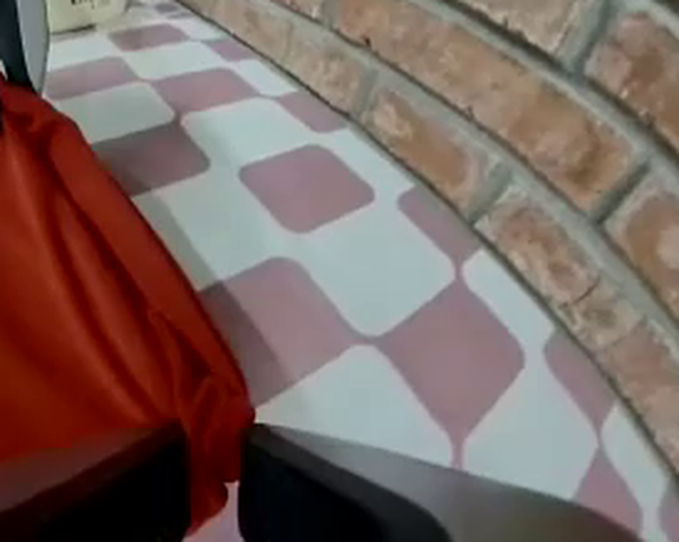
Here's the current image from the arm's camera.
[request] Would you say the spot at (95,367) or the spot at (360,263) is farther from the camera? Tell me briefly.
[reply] It would be the spot at (360,263).
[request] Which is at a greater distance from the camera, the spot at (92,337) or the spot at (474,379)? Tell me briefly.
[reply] The spot at (474,379), by depth.
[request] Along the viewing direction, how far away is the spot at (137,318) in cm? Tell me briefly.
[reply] Close to 13.1 cm.
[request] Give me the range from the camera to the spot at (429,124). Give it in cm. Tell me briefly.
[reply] 26.3 cm from the camera.
